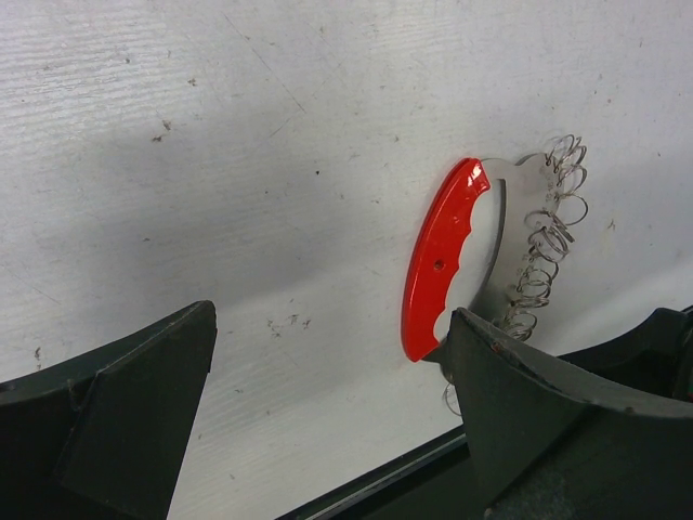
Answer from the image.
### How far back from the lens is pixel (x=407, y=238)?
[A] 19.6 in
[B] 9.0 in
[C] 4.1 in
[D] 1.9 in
B

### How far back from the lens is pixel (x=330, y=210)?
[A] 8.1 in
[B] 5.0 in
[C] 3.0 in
A

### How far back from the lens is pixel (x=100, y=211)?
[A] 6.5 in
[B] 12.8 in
A

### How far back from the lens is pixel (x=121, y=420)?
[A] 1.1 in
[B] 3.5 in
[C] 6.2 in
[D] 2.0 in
B

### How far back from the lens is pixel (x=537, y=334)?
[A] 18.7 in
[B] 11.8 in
B

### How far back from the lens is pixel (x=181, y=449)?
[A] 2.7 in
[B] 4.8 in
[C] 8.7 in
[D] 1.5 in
B

